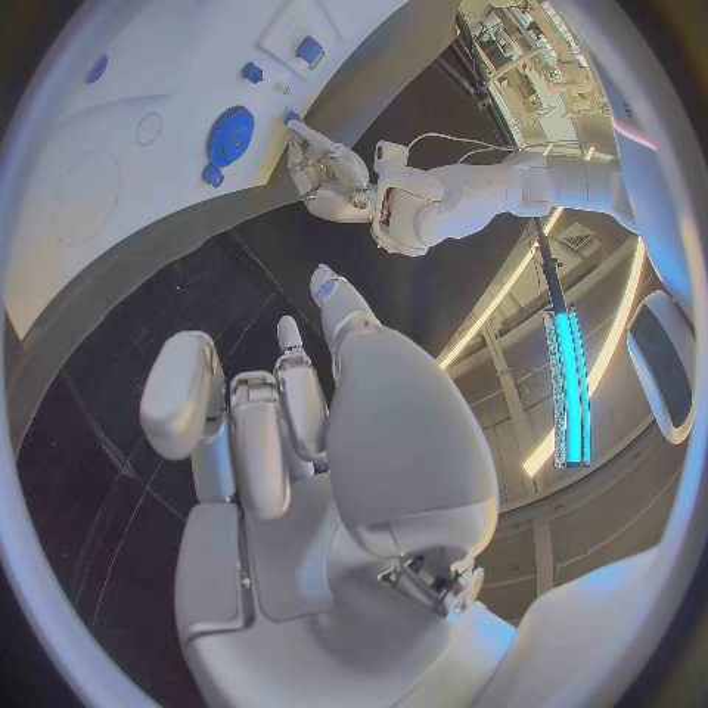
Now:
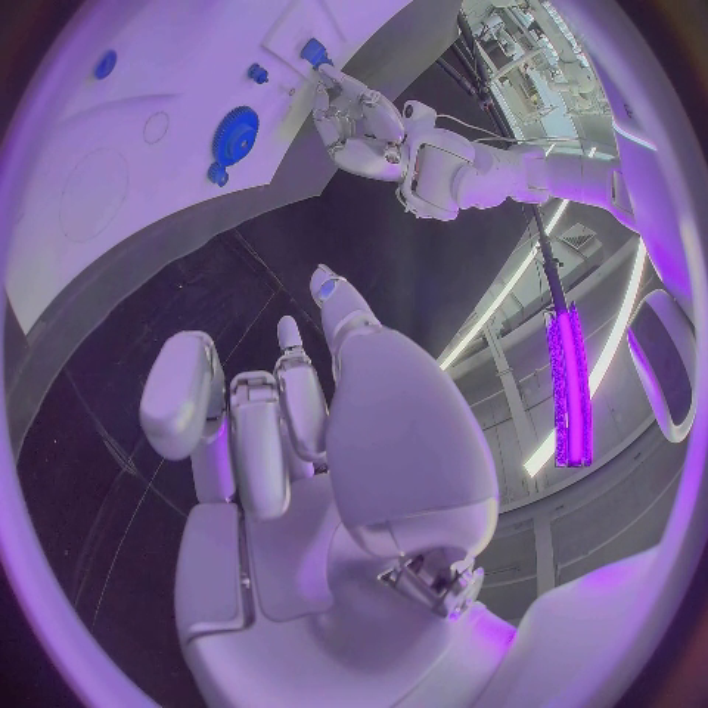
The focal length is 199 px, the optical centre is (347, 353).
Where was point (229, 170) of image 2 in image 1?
[224, 171]
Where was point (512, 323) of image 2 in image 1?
[511, 323]
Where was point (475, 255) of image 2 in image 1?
[474, 256]
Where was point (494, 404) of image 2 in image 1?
[493, 404]
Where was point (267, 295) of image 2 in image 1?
[265, 296]
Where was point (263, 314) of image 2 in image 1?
[261, 315]
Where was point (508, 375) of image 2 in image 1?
[506, 375]
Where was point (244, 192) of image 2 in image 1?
[240, 193]
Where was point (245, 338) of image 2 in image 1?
[243, 339]
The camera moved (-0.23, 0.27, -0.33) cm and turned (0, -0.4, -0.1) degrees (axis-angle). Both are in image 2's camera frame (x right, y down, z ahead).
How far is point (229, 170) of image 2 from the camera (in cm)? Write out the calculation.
In image 1: (224, 171)
Lens distortion: too large to triangulate
Depth by eye ≈ 19.6 cm
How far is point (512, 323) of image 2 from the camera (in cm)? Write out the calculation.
In image 1: (511, 323)
Lens distortion: too large to triangulate
Depth by eye ≈ 240.4 cm
